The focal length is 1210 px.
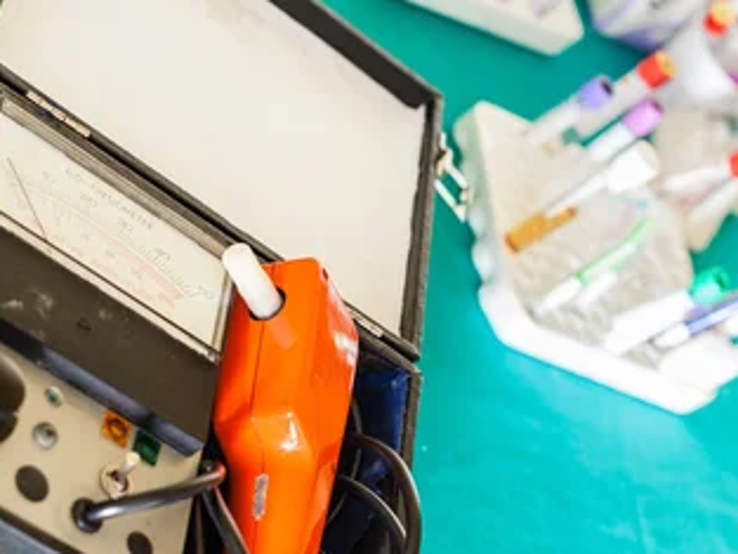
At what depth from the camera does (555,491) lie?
1.17m

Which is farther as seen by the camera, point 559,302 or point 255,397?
point 559,302

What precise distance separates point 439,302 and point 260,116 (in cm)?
34

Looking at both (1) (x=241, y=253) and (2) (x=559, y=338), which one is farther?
(2) (x=559, y=338)

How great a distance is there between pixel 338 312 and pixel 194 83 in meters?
0.22

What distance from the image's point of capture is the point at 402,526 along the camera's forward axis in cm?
75

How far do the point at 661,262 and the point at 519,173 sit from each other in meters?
0.20

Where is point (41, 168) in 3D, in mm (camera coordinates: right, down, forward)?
(-189, -62, 693)

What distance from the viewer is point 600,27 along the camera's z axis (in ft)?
5.04

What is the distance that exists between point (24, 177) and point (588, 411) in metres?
0.74

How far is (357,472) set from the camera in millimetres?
826

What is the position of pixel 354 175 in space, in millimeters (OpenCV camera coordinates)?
(-12, -82, 983)

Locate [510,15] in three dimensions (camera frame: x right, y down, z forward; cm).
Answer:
(16, -29, 137)

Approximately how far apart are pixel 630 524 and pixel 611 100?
43 cm

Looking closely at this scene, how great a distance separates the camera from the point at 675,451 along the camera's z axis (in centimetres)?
130

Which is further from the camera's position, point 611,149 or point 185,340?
point 611,149

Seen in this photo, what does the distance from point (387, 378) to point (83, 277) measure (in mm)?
277

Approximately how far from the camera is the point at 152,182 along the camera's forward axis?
0.78 m

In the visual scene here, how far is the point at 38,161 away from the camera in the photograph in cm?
69

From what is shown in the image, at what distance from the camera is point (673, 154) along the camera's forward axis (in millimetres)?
1399

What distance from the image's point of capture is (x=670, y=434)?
1.31 meters
